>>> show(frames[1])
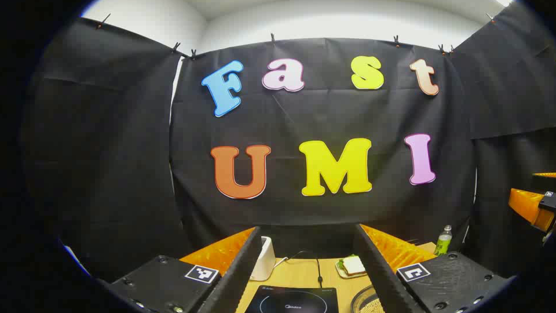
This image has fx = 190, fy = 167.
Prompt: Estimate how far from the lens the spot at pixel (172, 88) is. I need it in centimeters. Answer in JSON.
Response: {"answer_cm": 90.9}

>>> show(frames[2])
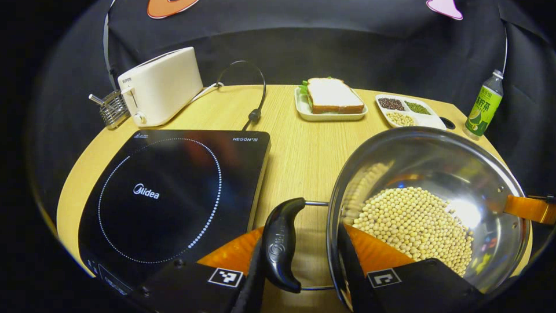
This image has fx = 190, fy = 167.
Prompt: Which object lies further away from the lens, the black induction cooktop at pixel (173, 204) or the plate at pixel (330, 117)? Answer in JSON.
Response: {"answer": "plate"}

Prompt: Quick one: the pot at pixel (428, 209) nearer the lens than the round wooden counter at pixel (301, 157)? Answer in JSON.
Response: {"answer": true}

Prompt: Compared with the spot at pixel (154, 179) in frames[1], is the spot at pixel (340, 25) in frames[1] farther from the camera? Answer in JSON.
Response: {"answer": true}

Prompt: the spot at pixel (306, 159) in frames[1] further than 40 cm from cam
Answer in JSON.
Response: {"answer": true}

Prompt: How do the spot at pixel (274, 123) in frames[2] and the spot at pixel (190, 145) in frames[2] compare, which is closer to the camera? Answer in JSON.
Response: {"answer": "spot at pixel (190, 145) in frames[2]"}

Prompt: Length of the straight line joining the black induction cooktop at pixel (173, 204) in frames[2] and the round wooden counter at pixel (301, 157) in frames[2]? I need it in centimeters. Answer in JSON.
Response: {"answer_cm": 18.7}

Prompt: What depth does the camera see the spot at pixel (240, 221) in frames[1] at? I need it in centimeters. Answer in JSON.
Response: {"answer_cm": 87.6}

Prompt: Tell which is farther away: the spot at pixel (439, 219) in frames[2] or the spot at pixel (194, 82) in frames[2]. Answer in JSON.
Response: {"answer": "spot at pixel (194, 82) in frames[2]"}

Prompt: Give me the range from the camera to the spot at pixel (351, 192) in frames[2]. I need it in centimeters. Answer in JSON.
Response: {"answer_cm": 15.8}

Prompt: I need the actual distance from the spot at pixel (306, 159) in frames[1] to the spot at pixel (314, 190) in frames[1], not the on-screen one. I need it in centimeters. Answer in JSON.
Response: {"answer_cm": 17.3}

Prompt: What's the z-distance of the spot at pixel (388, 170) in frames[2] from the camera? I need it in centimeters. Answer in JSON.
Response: {"answer_cm": 18.5}

